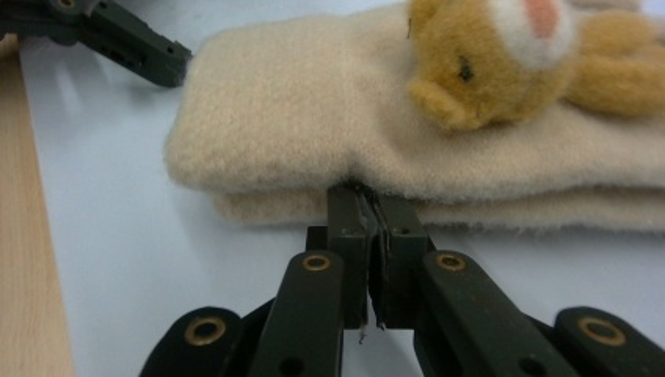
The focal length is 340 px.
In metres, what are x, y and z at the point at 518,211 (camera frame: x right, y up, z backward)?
(0.052, -0.006, -0.094)

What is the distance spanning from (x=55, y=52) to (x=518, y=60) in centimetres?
22.5

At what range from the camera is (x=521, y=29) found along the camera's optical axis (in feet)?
0.207

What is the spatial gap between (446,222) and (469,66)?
46mm

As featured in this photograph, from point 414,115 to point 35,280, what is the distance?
0.469 feet

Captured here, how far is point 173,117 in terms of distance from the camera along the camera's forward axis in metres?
0.157

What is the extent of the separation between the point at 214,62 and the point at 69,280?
94 mm

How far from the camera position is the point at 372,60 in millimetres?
96

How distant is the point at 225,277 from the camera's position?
0.120m

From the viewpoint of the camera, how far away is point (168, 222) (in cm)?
13.1

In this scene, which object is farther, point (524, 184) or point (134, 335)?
point (134, 335)

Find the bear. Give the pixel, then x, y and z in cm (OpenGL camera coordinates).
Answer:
(502, 54), at (3.3, 2.6, -6.5)

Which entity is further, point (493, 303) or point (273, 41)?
point (273, 41)

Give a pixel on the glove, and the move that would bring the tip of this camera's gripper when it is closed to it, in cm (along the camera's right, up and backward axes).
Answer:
(314, 118), offset (-1.3, 2.4, 2.5)

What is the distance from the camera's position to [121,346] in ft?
0.358

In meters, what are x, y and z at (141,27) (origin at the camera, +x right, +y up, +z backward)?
(-0.080, 0.068, -0.143)

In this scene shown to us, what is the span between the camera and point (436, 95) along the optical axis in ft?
0.248

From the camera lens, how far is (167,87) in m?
0.165

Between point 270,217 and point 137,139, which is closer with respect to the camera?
point 270,217
